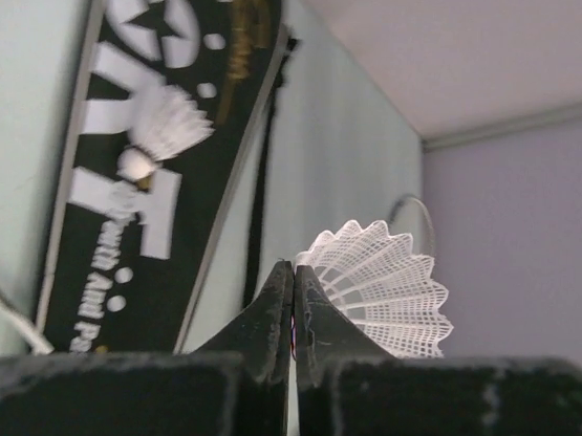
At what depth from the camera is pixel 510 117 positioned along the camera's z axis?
96.7cm

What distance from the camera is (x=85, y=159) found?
366 mm

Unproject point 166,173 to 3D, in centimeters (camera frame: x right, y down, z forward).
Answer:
(-11.8, -4.2, 42.9)

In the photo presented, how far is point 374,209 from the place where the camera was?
79.5 cm

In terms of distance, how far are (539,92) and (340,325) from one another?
96.6 cm

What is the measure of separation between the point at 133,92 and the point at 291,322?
1.209 feet

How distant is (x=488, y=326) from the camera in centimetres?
88.4

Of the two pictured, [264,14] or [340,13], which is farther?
[340,13]

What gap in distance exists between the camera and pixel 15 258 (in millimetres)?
325

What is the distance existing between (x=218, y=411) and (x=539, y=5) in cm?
83.2

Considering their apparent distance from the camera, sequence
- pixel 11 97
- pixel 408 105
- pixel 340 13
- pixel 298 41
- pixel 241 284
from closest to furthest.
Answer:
pixel 11 97
pixel 241 284
pixel 298 41
pixel 340 13
pixel 408 105

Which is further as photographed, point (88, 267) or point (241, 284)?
point (241, 284)

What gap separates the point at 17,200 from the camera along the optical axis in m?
0.331

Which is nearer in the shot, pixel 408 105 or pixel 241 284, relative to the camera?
pixel 241 284

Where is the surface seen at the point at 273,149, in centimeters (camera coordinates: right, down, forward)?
(-2.3, -8.9, 58.3)

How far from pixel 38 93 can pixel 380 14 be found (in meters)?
0.560

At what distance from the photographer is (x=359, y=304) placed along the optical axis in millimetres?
161

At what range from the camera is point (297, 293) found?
113 mm

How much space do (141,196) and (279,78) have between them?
0.291 m

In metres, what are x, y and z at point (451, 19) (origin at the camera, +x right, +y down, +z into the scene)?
(0.262, -0.324, 0.725)

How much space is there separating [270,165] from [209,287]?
0.605ft

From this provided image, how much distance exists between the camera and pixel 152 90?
426 millimetres

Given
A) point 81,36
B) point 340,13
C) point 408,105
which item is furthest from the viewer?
point 408,105
